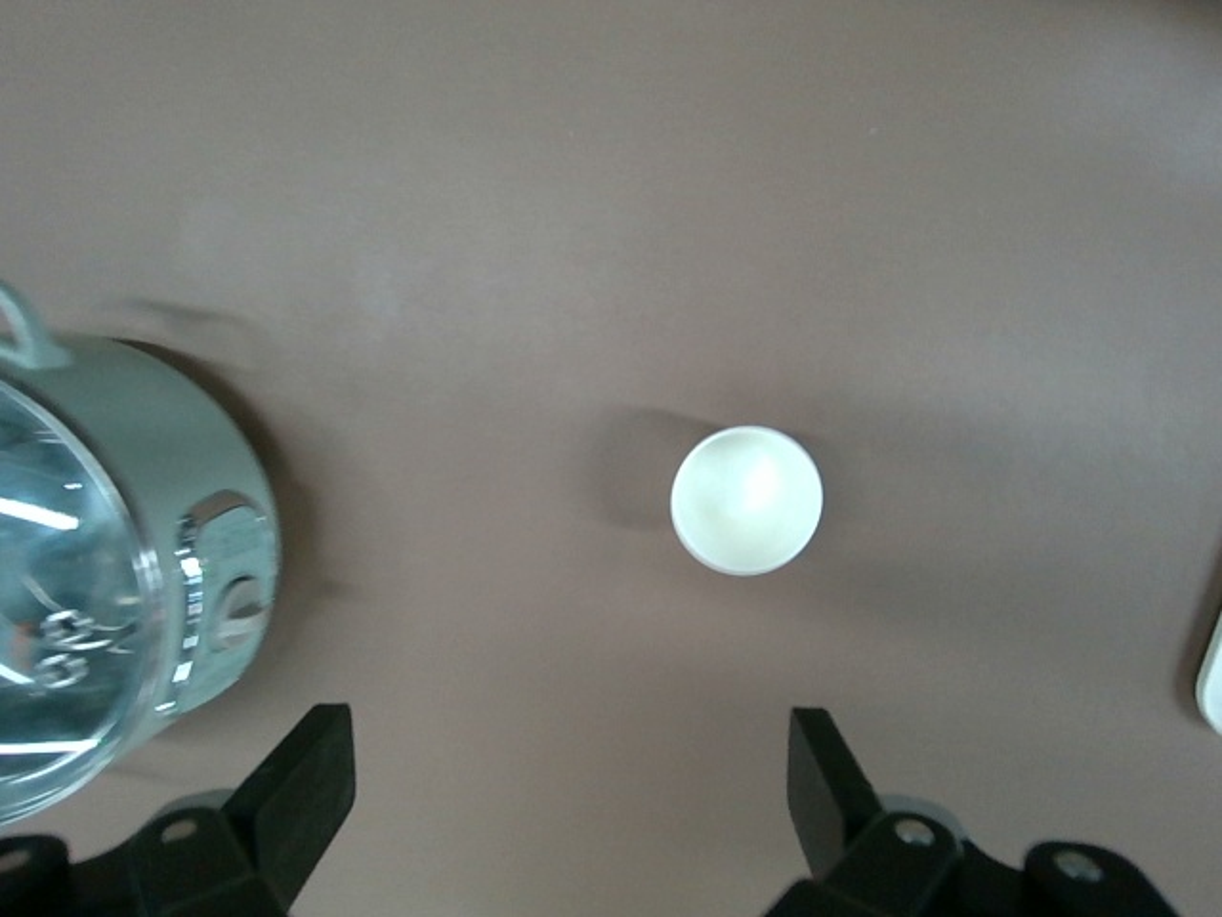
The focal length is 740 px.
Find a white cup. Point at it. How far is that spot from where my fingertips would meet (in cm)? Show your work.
Where the fingertips would meet: pixel (570, 746), depth ≈ 16.4 cm
White cup: pixel (749, 488), depth ≈ 40.9 cm
Ahead = object depth - fingertip depth = 40.9 - 16.4 = 24.5 cm
Right of the fingertips ≈ 8.3 cm
Down from the fingertips ≈ -5.1 cm
Straight-line distance = sqrt(ahead^2 + right^2 + down^2) = sqrt(24.5^2 + 8.3^2 + (-5.1)^2) = 26.4 cm
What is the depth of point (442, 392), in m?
0.461
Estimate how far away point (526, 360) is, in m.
0.456
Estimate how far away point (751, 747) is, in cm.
49.1
